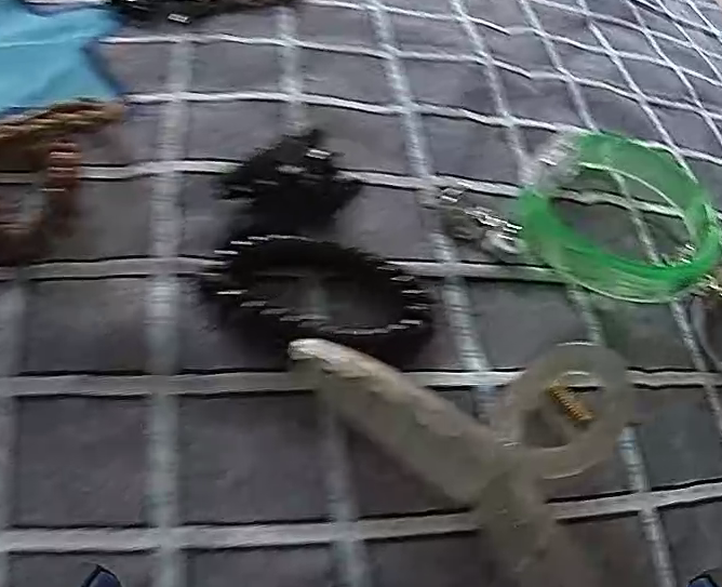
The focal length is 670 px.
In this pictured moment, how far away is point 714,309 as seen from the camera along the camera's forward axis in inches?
8.82

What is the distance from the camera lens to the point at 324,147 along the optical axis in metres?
0.227

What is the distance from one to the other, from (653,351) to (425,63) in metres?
0.152

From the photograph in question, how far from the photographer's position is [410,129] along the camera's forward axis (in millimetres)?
243

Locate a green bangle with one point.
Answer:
[653, 279]

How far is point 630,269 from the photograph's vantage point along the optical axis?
7.67 inches

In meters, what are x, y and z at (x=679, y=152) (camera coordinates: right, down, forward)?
(0.146, -0.069, 0.282)

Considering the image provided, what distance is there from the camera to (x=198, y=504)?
0.484ft

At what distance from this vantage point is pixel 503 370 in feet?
0.612

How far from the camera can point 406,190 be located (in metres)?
0.223

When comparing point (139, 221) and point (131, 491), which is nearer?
point (131, 491)

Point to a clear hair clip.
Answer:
(426,430)

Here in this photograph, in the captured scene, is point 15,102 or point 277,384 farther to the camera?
point 15,102

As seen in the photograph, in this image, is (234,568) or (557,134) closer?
(234,568)

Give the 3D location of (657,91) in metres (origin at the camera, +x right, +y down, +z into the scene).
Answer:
(0.151, -0.109, 0.312)

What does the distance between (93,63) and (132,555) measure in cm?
18.6

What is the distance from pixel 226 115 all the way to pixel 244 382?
10.7 centimetres

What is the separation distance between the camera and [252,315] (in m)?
0.176

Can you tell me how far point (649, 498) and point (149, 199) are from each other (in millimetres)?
174

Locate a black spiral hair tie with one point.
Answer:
(383, 322)
